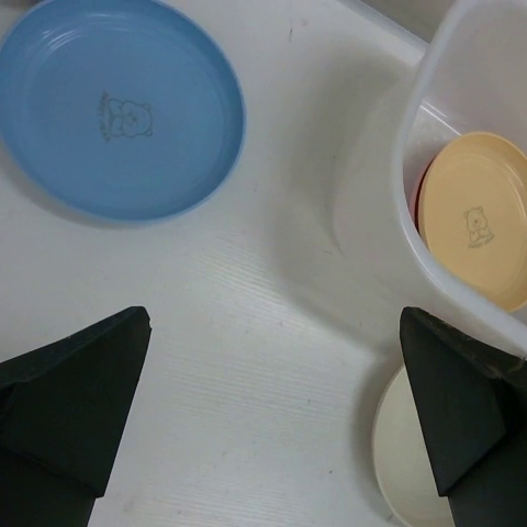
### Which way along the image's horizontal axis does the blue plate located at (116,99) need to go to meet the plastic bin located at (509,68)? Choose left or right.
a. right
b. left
a.

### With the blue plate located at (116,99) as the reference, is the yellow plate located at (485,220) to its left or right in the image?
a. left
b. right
b.

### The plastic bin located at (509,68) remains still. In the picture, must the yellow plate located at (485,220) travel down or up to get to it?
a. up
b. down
a.

